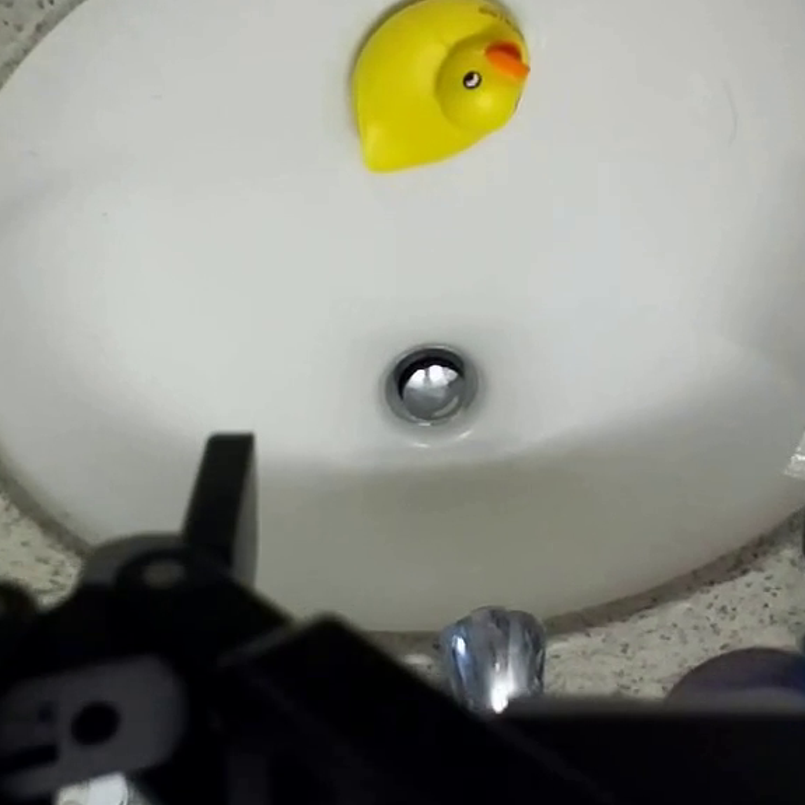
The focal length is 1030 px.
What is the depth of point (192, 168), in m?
0.393
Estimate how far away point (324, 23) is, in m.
0.361
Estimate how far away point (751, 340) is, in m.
0.448
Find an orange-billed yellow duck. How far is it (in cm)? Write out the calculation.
Position in the image: (430, 87)
Edges: (350, 97), (527, 55)
Size in the image = √((527 − 350)² + (97 − 55)²) = 182 px
Real size ≈ 6.6 cm
Depth = focal length × real size ÷ size in the image = 1030 × 6.6 ÷ 182 = 37.4 cm
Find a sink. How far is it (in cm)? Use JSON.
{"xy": [189, 269], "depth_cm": 41.9}
